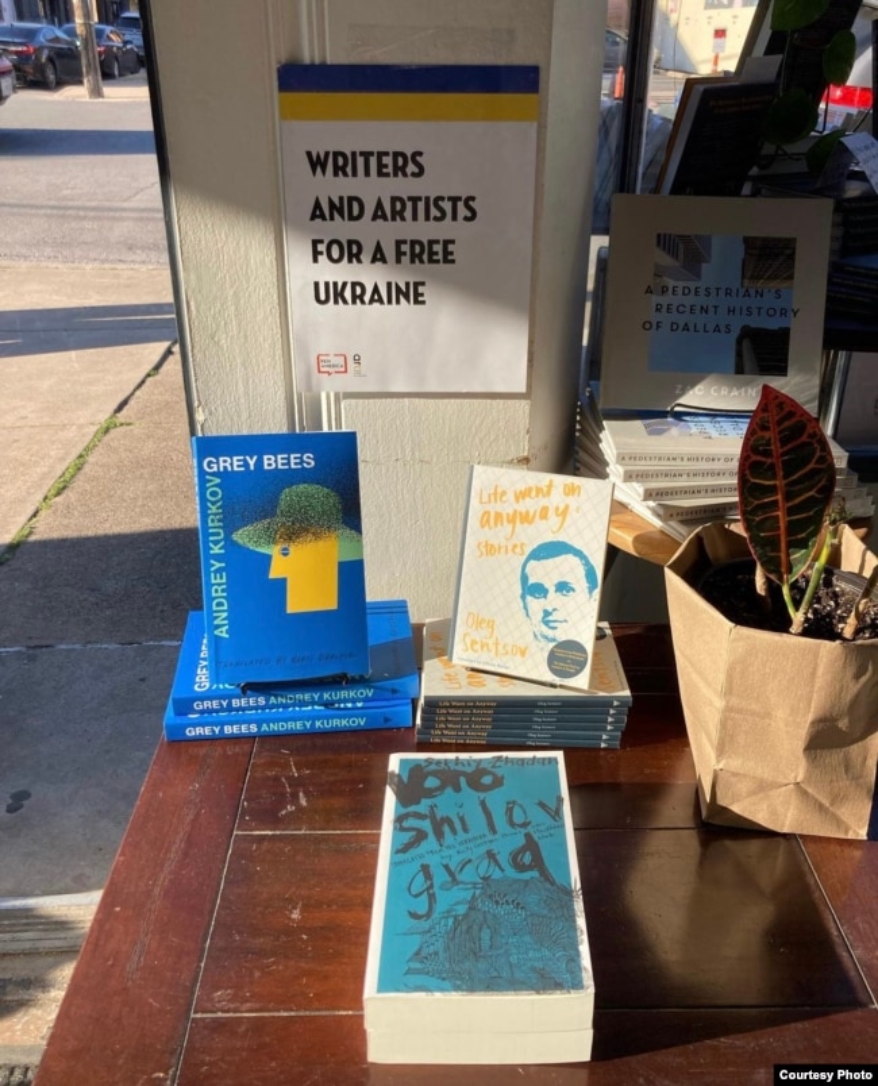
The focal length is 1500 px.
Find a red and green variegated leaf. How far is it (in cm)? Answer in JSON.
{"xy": [784, 484], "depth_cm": 124.3}
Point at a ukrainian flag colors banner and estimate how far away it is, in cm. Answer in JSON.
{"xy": [408, 224], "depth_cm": 144.3}
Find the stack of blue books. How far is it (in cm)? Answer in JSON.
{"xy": [297, 694], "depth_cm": 140.2}
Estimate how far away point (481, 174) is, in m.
1.430
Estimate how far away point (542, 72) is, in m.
1.402
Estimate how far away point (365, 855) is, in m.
1.268
